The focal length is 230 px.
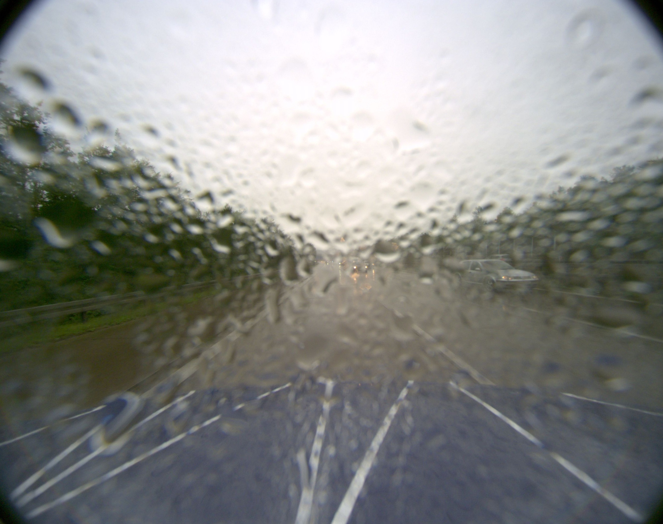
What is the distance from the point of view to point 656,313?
23.9 feet

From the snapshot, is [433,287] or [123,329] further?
[433,287]

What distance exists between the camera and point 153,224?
14233mm

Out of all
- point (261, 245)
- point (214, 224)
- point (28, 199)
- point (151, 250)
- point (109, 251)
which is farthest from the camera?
point (261, 245)

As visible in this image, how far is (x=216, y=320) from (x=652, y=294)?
1412 centimetres

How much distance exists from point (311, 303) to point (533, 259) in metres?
48.0

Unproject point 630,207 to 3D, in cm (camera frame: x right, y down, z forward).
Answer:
(3824, -735, 2987)

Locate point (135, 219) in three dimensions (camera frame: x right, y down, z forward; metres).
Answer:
(-10.66, -2.40, 12.56)

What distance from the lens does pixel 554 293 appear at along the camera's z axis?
35.1ft

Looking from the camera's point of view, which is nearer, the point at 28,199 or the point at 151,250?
the point at 28,199

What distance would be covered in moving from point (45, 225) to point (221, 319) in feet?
31.5

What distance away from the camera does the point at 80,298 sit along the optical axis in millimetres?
9036

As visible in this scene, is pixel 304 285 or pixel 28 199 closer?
pixel 28 199

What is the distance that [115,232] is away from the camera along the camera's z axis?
12048 mm

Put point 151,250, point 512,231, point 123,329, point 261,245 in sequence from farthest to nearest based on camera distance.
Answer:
point 512,231 → point 261,245 → point 151,250 → point 123,329

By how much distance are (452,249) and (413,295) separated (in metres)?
66.0

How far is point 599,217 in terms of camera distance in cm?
3370

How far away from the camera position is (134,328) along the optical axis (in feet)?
21.8

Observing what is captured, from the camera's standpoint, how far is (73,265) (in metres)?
8.96

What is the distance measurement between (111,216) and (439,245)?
8111 centimetres

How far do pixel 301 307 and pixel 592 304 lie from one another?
412 inches

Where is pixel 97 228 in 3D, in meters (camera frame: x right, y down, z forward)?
(-11.14, -1.71, 11.02)

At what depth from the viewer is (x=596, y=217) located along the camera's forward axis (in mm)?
34024
